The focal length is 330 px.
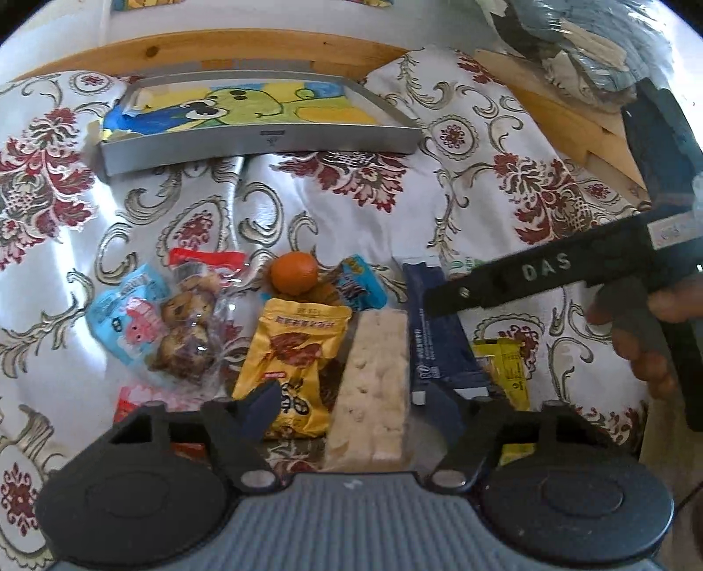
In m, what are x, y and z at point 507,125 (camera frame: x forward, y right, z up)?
(0.354, 0.206, 0.241)

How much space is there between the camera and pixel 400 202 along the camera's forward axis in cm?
31.7

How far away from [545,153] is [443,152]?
0.462ft

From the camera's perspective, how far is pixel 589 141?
0.41 metres

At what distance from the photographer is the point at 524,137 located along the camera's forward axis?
1.123 feet

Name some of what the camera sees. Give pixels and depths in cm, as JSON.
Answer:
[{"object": "grey tray", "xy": [264, 141], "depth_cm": 28.3}, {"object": "white puffed bar", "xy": [374, 382], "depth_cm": 16.5}, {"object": "yellow packet", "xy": [295, 352], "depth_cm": 20.3}, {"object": "blue wrapper", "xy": [365, 286], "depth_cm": 24.8}, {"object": "wooden rail", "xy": [242, 44], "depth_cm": 37.0}]

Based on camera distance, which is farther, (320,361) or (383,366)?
(320,361)

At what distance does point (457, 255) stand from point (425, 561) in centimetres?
31.2

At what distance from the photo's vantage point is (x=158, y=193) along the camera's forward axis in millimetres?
261

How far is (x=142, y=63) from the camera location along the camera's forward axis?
0.31 m

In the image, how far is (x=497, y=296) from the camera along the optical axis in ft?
0.50

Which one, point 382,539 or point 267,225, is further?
point 267,225

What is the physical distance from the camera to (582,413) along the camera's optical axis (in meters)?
0.21

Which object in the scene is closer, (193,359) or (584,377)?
(193,359)

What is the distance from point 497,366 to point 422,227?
177mm

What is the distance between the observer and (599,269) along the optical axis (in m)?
0.11

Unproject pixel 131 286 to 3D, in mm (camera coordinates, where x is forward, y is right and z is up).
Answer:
(199, -164, 14)

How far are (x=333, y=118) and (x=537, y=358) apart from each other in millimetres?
389
